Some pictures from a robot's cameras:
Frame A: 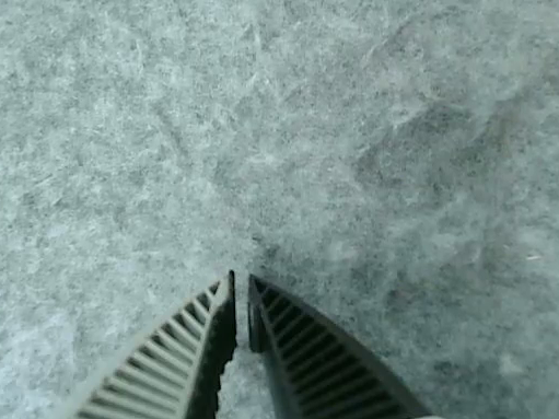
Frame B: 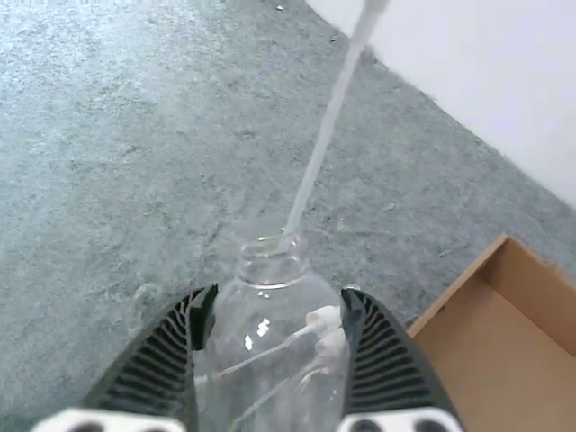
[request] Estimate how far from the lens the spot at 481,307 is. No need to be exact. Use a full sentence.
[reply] The spot at 481,307 has a depth from the camera of 305 mm.
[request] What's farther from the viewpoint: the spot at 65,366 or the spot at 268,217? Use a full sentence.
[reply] Between the spot at 268,217 and the spot at 65,366, the one that lies farther from the camera is the spot at 268,217.
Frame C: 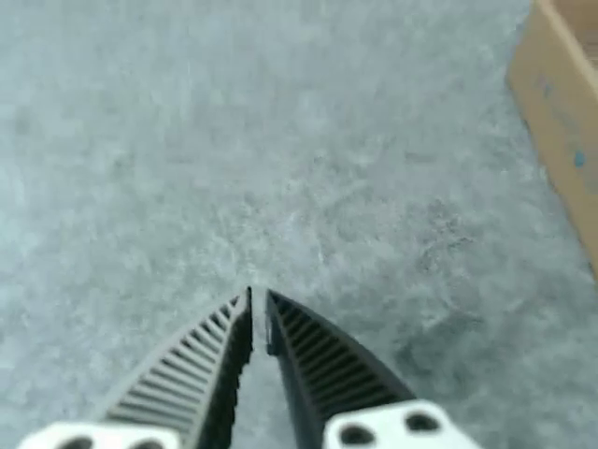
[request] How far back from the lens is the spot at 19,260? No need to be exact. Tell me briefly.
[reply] The spot at 19,260 is at a depth of 208 mm.
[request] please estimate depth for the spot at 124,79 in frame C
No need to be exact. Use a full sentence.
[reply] The spot at 124,79 in frame C lies at roughly 263 mm from the camera.
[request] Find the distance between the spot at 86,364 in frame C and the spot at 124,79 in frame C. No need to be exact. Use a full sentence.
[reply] distance from the spot at 86,364 in frame C to the spot at 124,79 in frame C is roughly 173 mm
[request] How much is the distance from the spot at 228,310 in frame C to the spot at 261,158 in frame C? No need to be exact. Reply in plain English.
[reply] Straight-line distance, the spot at 228,310 in frame C to the spot at 261,158 in frame C: 123 mm.
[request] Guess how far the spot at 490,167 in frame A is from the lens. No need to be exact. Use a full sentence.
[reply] The range from the camera to the spot at 490,167 in frame A is 147 mm.
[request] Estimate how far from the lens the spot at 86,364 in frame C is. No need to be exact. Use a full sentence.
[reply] The camera sees the spot at 86,364 in frame C at a depth of 182 mm.
